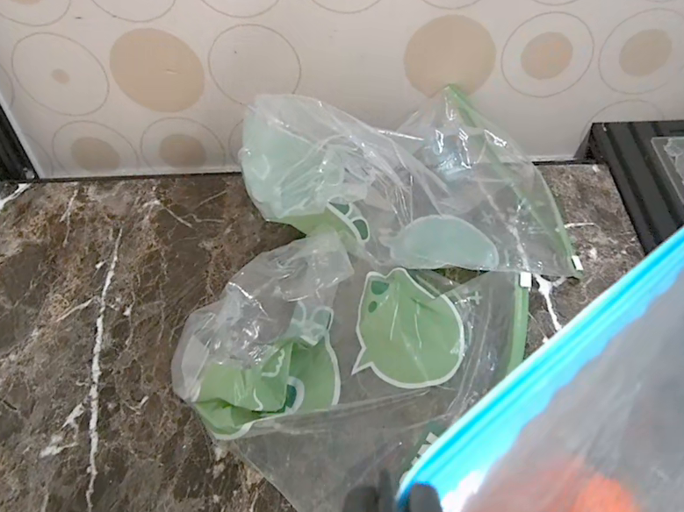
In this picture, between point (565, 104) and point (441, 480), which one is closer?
point (441, 480)

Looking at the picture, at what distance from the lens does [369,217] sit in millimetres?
537

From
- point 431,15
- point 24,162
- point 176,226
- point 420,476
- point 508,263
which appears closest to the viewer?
point 420,476

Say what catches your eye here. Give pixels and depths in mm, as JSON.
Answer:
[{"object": "blue zip strip", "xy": [603, 318], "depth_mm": 120}]

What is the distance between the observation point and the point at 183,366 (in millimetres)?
465

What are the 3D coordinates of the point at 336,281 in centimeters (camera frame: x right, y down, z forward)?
(-0.2, 1.8, 52.6)

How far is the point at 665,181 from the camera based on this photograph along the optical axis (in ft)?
2.05

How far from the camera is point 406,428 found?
49.1 cm

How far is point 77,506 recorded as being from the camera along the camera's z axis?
19.07 inches

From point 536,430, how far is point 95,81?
70.2cm

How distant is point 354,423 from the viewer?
0.50 m

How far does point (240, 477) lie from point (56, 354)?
0.694ft

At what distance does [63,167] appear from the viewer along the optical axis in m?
0.79

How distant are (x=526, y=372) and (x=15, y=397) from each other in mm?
541

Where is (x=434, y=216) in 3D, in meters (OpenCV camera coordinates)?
(0.086, -0.035, 0.530)

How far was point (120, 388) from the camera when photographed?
54.2 cm

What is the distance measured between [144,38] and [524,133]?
18.18 inches

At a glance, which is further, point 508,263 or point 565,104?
point 565,104
